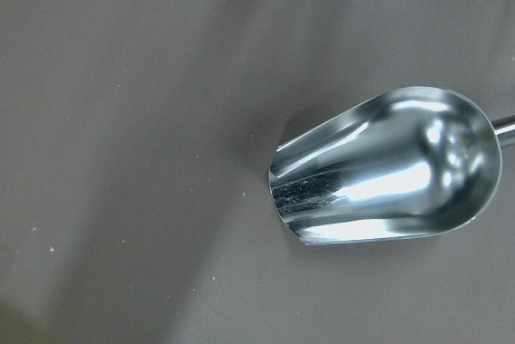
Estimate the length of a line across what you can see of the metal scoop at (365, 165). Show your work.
Real size: about 14.8 cm
Endpoints: (269, 173), (500, 155)
Size in pixels = sqrt((500 - 269)^2 + (173 - 155)^2) = 232 px
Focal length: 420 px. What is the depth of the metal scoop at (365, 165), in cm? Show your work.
Depth = focal length * real size / size in pixels = 420 * 14.8 / 232 = 26.8 cm
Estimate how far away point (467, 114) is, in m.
0.27
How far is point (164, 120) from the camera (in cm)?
30.1
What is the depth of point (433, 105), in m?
0.27
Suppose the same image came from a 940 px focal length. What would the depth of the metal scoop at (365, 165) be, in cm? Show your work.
Depth = focal length * real size / size in pixels = 940 * 14.8 / 232 = 60.0 cm
